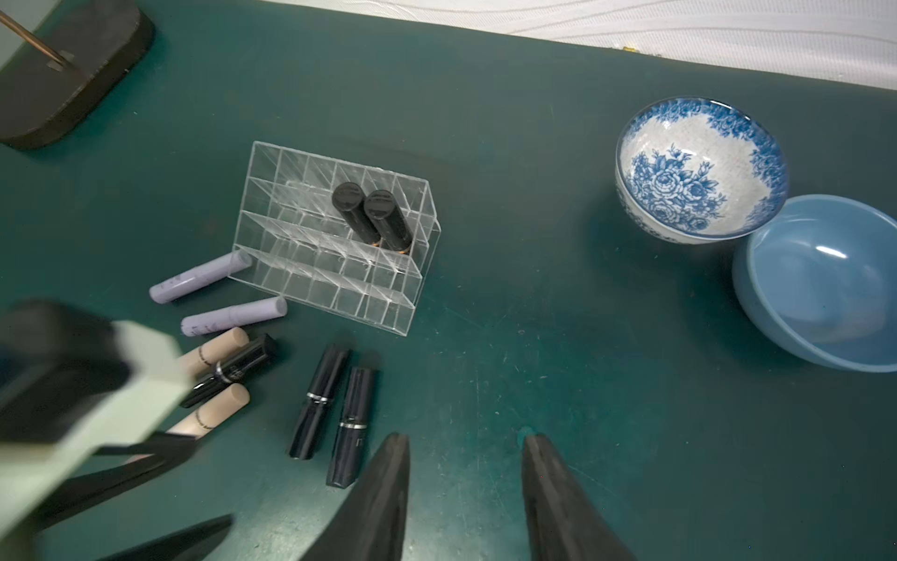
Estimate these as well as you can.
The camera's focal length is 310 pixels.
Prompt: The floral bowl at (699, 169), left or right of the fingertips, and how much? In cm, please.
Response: right: 20.8 centimeters

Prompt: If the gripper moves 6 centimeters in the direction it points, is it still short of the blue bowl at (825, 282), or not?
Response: yep

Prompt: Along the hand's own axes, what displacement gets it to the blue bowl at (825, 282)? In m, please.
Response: right: 0.292 meters, then down: 0.030 meters, then forward: 0.161 meters

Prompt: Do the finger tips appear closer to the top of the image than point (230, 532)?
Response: yep

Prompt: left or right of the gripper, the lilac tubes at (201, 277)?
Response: left

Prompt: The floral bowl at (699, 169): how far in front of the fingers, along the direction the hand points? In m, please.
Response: 0.223 meters

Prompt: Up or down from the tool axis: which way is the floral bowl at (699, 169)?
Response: up

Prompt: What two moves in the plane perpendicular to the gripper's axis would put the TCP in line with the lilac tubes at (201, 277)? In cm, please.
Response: left: 23.3 centimeters, then down: 4.1 centimeters

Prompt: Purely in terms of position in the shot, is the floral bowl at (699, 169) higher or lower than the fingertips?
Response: higher

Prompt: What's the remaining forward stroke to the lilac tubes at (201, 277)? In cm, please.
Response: 18.6 centimeters

